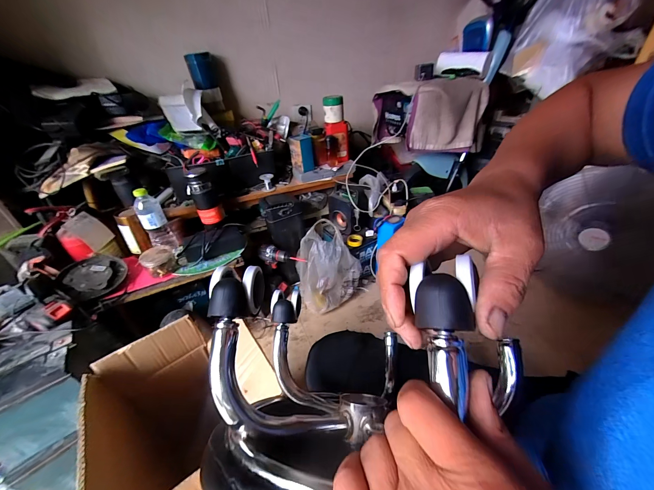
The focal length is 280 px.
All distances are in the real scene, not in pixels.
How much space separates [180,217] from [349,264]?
24.13 inches

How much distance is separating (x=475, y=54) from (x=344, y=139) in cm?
61.3

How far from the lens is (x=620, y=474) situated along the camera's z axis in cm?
17.8

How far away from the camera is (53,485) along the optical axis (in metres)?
0.620

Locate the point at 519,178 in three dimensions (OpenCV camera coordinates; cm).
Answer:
(15.0, -5.2, 21.5)

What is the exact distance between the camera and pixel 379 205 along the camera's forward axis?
111.0cm

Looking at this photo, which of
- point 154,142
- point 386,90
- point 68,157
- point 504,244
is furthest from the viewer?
point 386,90

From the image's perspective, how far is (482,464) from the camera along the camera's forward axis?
4.92 inches

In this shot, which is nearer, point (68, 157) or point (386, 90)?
point (68, 157)

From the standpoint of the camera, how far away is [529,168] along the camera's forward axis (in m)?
0.228

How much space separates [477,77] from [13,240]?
5.316 feet

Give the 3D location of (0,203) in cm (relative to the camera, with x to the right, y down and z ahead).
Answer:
(-91.4, -11.6, 77.4)

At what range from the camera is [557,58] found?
3.380 feet

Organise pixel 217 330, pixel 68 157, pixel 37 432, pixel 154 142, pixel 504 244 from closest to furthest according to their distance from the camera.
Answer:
pixel 504 244
pixel 217 330
pixel 37 432
pixel 68 157
pixel 154 142

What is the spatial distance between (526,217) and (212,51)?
1483 millimetres

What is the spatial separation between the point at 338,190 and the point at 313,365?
0.758m

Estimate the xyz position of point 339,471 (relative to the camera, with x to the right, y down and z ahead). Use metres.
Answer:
(0.007, 0.129, 0.157)

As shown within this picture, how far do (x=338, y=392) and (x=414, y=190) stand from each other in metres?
0.978

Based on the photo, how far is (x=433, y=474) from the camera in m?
0.131

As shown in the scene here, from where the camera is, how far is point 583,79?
31.0 centimetres

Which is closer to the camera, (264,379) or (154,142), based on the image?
(264,379)

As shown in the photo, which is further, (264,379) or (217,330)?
(264,379)

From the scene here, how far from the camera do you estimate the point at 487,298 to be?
0.547 ft
